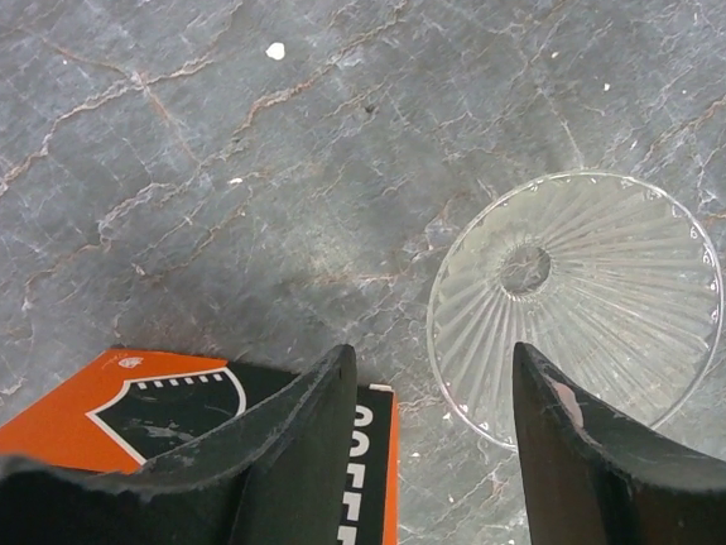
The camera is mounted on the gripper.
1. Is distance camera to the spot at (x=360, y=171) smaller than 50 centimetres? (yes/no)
yes
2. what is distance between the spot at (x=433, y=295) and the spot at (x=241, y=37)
roughly 13.2 centimetres
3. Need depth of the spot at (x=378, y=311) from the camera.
roughly 25.1 centimetres
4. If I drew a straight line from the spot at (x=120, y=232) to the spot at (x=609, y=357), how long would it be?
roughly 22.9 centimetres
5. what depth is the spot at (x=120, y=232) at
roughly 25.1 centimetres
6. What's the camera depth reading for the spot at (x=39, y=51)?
roughly 23.4 centimetres
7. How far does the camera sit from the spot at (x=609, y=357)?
roughly 24.9 centimetres
